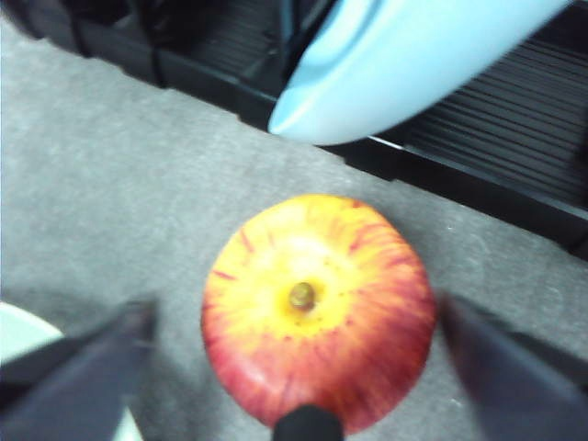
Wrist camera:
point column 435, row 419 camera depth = 10.6 cm
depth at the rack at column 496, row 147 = 18.2 cm
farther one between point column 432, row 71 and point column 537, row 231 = Point column 537, row 231
